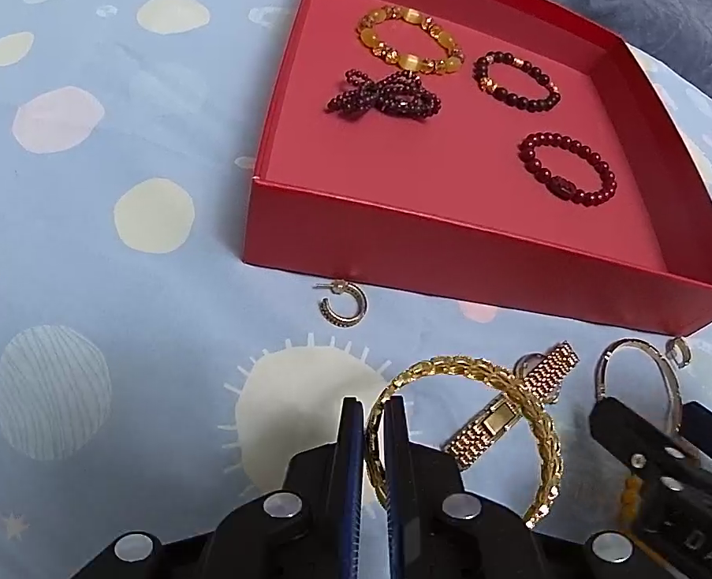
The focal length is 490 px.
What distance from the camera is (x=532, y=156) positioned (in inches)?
10.02

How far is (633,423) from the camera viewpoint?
158 mm

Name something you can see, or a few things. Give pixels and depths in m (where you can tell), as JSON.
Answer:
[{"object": "gold watch", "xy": [501, 418], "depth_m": 0.179}, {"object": "gold leaf-pattern bangle", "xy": [542, 427]}, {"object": "red tray", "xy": [450, 244], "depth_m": 0.164}]

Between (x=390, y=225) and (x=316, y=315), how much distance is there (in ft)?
0.152

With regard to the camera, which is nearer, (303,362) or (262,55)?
(303,362)

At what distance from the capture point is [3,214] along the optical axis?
16.1 cm

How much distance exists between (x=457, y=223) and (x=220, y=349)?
91mm

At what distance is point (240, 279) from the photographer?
178 millimetres

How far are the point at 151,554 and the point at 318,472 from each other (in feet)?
0.121

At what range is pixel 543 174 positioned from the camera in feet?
0.825

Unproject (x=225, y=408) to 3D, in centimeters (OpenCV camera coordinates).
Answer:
(-4.4, 4.0, 15.5)

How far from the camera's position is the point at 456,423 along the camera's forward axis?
0.175m

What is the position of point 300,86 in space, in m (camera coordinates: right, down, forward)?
(-0.030, -0.106, 0.237)

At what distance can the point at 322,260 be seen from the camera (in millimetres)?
177

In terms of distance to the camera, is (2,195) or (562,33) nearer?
(2,195)

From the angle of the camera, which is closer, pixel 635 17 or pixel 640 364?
pixel 640 364

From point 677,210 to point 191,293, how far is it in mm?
272

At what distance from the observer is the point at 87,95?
0.201 metres
